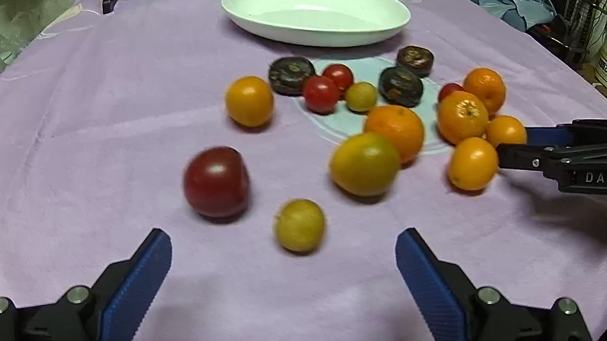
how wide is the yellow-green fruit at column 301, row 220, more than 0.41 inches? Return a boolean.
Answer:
true
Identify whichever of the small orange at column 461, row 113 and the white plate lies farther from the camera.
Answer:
white plate
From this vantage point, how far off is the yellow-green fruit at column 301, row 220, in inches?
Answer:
5.8
